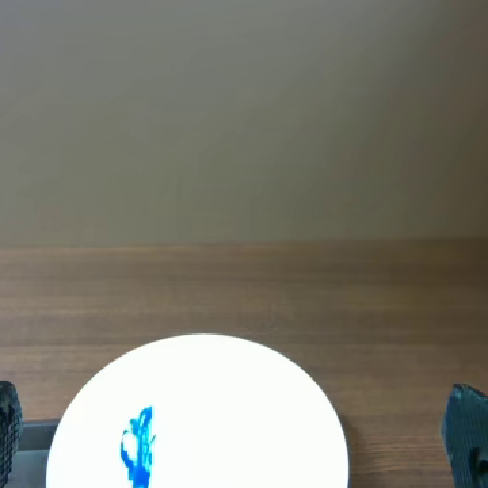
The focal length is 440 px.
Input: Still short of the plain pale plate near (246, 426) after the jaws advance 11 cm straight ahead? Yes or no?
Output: Yes.
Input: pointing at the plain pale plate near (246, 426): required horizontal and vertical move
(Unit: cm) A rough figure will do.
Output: right 1 and down 17
